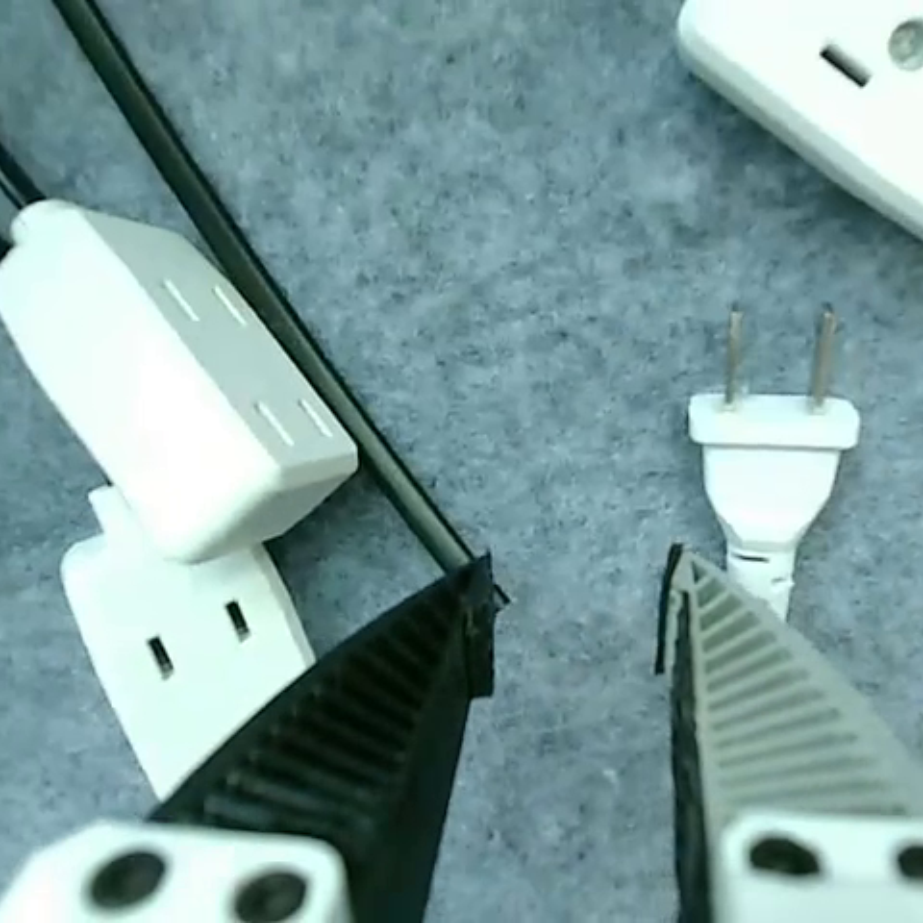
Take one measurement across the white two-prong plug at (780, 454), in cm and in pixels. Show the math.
True span ≈ 2.3 cm
Opposite edges: (689, 418), (835, 477)
Span in the image = √((835 - 689)² + (477 - 418)²) = 157 px
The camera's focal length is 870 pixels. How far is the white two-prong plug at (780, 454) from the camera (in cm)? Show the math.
Distance from the camera = focal length · true span / span in the image = 870 · 2.3 / 157 = 12.7 cm
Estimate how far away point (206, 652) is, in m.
0.130
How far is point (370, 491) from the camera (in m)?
0.147
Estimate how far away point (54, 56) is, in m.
0.130
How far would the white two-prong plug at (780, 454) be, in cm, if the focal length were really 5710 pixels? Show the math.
Distance from the camera = focal length · true span / span in the image = 5710 · 2.3 / 157 = 83.6 cm
